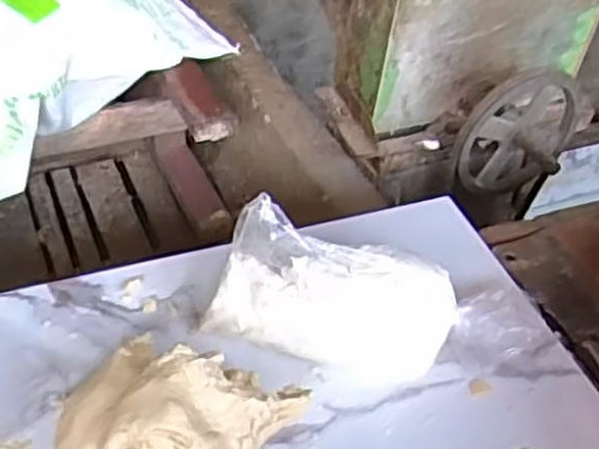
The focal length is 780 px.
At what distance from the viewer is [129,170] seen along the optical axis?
1.282 m

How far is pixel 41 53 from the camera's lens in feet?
3.163

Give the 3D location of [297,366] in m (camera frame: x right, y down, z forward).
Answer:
(-0.001, 0.102, 0.569)

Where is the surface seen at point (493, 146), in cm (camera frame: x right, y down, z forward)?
(26.4, -10.6, 105.4)

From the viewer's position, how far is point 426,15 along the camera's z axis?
3.133 ft

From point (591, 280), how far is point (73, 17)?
702mm

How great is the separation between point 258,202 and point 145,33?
2.032ft

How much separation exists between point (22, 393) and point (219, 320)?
13.9cm

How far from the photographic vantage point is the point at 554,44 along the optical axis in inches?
42.52

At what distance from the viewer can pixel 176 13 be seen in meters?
1.152

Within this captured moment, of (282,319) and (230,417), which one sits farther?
(282,319)

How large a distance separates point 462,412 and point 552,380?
3.07 inches

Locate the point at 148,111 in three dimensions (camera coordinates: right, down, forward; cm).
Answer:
(-22.4, -16.9, 117.2)

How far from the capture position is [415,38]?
0.971 m

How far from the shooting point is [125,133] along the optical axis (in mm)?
1171

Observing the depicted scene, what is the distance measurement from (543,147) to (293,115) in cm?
36.2

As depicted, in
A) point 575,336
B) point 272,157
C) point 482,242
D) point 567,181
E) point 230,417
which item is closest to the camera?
point 230,417

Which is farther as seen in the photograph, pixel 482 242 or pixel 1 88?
pixel 1 88

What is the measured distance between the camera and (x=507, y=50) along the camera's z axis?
1.065 m

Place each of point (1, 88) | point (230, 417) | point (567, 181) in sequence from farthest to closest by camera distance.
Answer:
point (567, 181)
point (1, 88)
point (230, 417)

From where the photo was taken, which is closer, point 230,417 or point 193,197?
point 230,417

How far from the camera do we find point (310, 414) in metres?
0.544

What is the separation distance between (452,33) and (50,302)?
63.2cm
